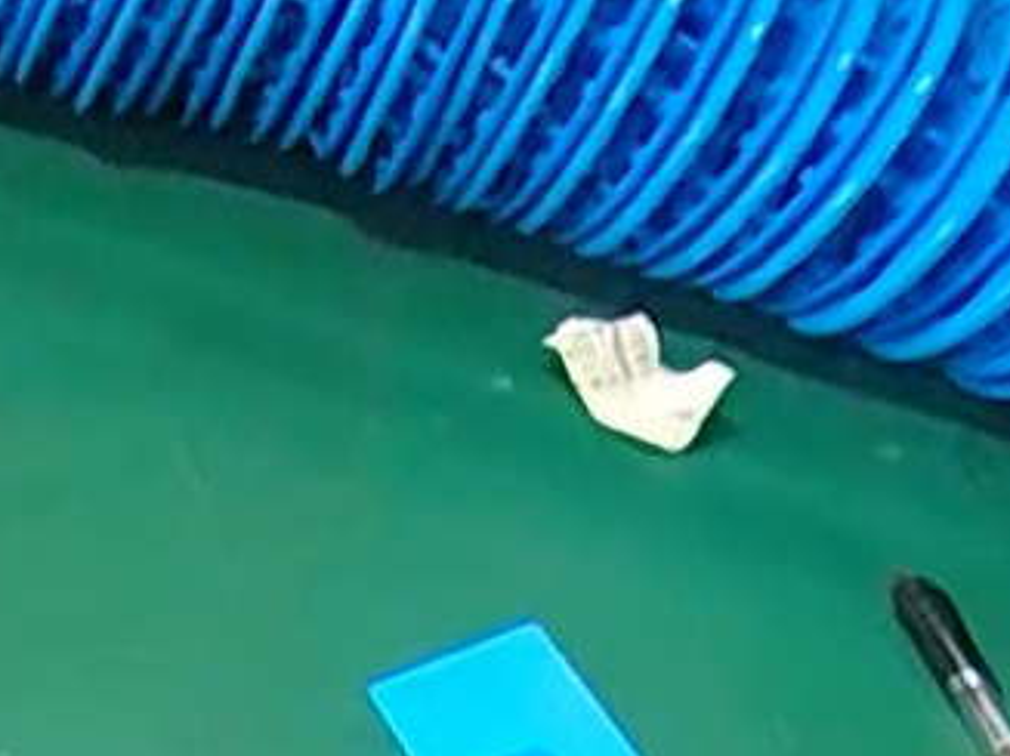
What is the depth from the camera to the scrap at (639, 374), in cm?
63.8
